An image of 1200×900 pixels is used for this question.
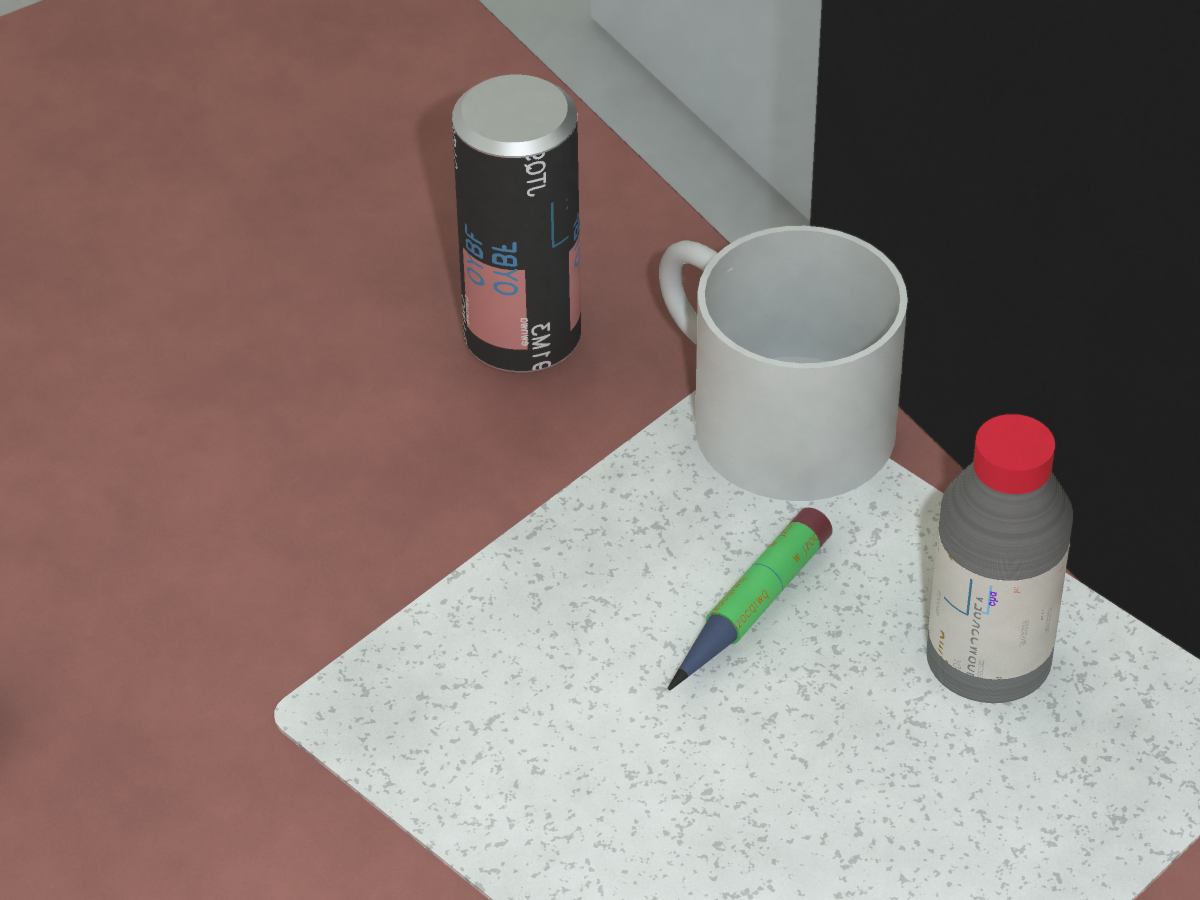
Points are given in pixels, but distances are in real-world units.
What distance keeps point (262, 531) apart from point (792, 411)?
0.232 m

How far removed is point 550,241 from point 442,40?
25.7cm

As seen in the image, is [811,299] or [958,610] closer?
[958,610]

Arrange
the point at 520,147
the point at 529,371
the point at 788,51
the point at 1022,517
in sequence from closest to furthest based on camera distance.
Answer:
the point at 1022,517 < the point at 520,147 < the point at 529,371 < the point at 788,51

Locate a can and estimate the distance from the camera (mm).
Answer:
[518,222], 1333 mm

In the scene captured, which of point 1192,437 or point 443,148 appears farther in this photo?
point 1192,437

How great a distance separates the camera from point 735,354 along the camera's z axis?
1296 mm

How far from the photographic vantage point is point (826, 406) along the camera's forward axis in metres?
1.304

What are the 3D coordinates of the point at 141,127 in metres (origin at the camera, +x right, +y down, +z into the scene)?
(-0.223, -0.157, 1.524)

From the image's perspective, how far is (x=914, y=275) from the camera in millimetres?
2002

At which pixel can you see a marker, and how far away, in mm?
(757, 589), 1287 mm

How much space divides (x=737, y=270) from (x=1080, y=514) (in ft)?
2.145

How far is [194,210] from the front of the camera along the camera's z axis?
148.1 cm

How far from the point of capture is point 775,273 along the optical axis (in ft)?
4.469

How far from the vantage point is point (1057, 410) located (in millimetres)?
1919

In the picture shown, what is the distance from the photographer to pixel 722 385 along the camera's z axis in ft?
4.317

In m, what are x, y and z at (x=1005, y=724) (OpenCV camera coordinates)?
(0.163, 0.110, 1.256)

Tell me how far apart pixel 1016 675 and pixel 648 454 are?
0.203m

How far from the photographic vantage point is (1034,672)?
125.8 centimetres
